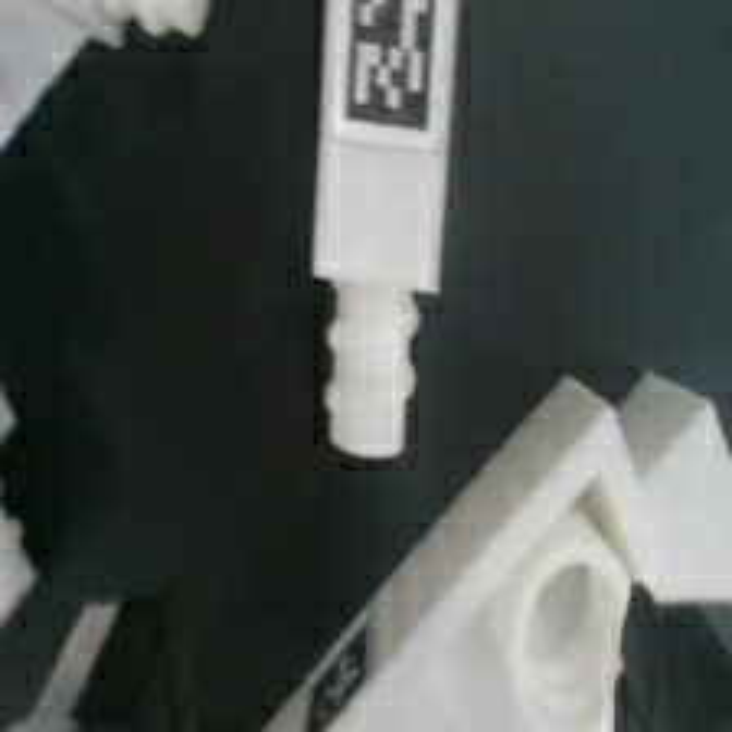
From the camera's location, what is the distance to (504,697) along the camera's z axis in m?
0.162

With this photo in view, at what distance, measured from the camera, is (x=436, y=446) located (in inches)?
6.22

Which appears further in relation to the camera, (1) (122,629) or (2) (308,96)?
(2) (308,96)

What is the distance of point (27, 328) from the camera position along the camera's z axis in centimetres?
15.6

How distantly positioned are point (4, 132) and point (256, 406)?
0.282 feet

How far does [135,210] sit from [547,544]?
0.126m

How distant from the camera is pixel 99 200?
0.503ft

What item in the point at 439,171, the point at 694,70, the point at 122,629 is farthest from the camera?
the point at 694,70

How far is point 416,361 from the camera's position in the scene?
6.15 inches

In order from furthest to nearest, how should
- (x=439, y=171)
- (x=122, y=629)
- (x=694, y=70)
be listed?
(x=694, y=70) > (x=439, y=171) > (x=122, y=629)

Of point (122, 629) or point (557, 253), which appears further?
point (557, 253)

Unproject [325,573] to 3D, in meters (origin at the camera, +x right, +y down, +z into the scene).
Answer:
(-0.014, 0.037, 0.161)

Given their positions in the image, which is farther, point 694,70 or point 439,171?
point 694,70

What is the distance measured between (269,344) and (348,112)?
5.1cm

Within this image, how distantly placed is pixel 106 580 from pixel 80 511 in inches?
0.56

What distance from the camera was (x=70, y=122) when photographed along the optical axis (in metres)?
0.152

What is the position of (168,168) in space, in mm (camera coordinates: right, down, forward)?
(-60, -32, 153)

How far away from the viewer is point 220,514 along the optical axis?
0.523 ft

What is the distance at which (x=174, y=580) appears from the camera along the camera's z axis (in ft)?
0.527

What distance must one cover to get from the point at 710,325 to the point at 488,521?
7.9 cm

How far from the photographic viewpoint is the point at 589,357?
0.512 ft

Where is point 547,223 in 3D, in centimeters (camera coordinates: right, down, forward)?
(5.2, -2.3, 15.3)

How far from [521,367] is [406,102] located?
61 millimetres
